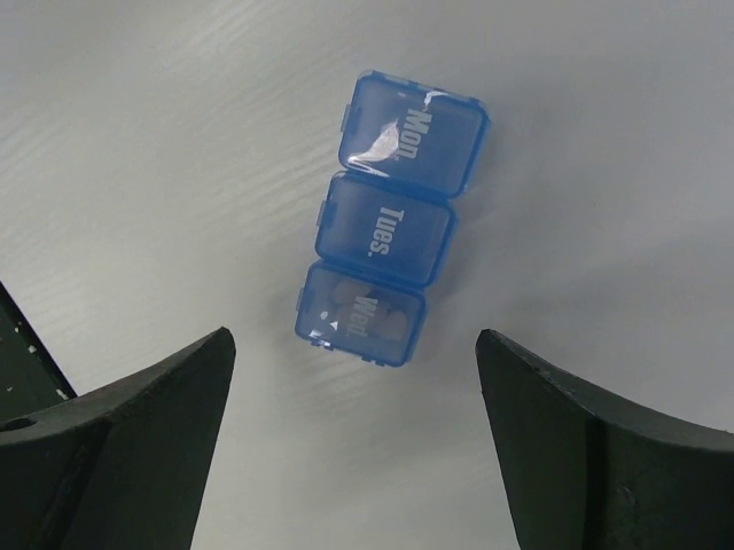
How far does the hand need to go straight ahead to be even with the blue pill box at (414, 134)?
A) 3.2 centimetres
B) 2.1 centimetres
A
Relative to the gripper, is the blue pill box at (414, 134) on the left?
A) No
B) Yes
A
